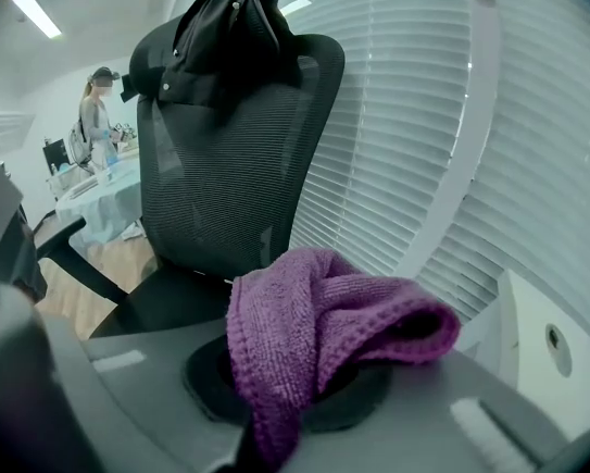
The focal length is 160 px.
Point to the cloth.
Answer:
(319, 335)

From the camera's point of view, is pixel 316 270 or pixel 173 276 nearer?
pixel 316 270

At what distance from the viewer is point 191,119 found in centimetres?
24.3

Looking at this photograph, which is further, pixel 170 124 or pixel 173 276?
pixel 173 276

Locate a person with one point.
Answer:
(97, 106)

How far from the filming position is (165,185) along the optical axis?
30.7 centimetres

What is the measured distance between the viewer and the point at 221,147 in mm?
253

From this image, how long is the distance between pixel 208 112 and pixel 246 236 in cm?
24.6

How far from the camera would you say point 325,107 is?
0.637ft

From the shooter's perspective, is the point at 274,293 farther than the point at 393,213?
No

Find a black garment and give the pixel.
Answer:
(226, 20)

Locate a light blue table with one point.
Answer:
(101, 199)

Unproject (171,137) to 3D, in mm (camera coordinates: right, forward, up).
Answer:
(-270, 268, 211)

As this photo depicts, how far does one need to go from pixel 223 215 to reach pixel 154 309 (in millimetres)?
335

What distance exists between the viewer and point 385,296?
76mm

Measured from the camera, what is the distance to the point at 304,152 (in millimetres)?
228

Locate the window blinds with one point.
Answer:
(408,117)

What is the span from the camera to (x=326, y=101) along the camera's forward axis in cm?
19.0

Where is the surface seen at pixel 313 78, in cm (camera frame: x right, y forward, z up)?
(2.7, 18.2, 23.4)

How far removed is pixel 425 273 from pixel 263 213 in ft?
1.012

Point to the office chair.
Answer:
(222, 171)

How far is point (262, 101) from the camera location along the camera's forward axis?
0.211 metres

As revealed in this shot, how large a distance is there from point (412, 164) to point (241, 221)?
304 mm
